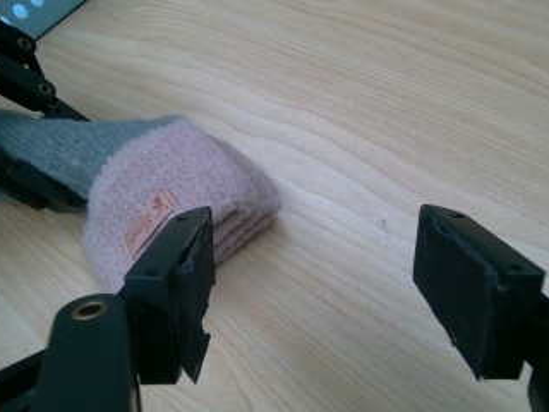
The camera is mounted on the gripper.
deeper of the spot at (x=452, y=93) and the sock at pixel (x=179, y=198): The spot at (x=452, y=93)
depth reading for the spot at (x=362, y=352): 6.1 inches
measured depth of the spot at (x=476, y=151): 7.5 inches
